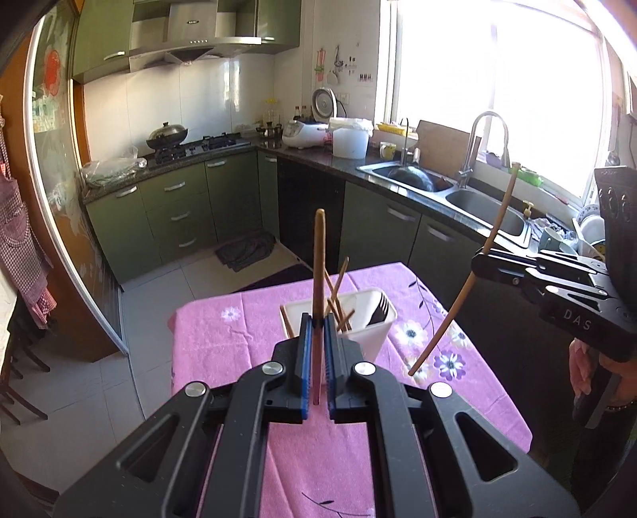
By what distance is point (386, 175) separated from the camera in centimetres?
107.7

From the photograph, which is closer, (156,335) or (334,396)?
(334,396)

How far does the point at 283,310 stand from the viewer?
0.992 ft

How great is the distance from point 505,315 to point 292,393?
2.896 ft

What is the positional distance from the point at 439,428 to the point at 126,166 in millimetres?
1786

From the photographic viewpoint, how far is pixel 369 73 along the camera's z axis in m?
1.233

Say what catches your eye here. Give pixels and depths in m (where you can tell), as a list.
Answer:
- pink desk (223, 347): 0.420 m
- white holder (370, 319)

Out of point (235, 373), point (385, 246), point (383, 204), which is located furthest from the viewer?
point (385, 246)

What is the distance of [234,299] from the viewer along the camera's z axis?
1.713 ft

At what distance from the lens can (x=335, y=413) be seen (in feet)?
0.216

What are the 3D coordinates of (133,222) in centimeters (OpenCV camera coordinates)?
(-119.1, -25.4, 126.0)

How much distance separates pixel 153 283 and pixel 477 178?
220.0cm

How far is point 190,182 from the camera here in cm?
141.4

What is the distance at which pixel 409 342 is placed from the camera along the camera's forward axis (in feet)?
1.448

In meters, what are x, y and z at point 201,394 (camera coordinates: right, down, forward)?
(-0.036, 0.042, 0.063)

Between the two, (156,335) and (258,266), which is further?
(258,266)

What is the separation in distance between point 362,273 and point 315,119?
54.65 inches

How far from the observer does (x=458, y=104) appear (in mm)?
1015
